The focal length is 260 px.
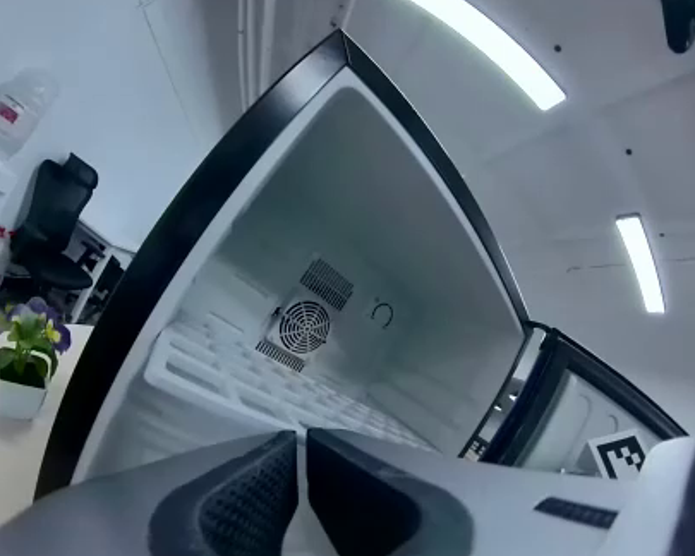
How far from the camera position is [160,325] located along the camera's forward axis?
10.7cm

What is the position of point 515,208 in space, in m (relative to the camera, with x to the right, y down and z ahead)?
(2.277, -0.956, 3.302)

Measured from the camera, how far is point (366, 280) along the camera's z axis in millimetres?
429

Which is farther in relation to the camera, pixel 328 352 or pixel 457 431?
pixel 328 352

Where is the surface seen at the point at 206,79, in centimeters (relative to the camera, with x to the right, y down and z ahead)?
(-135.1, -212.5, 213.0)

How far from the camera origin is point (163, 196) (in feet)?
8.570

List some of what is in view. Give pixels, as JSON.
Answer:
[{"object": "shelf", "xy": [246, 376]}]

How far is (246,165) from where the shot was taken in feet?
0.397

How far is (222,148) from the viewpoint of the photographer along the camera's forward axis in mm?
114

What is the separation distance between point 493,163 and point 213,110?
11.085ft

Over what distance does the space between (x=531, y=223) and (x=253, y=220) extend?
408.2 centimetres

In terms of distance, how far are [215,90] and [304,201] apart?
3190 millimetres

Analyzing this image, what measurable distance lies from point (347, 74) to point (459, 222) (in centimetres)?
14.1

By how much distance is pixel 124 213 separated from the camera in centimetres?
204.2

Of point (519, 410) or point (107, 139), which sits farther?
point (107, 139)

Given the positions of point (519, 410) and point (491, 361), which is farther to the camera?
point (491, 361)

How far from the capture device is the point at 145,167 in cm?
203.7

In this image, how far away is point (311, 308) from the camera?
369 mm
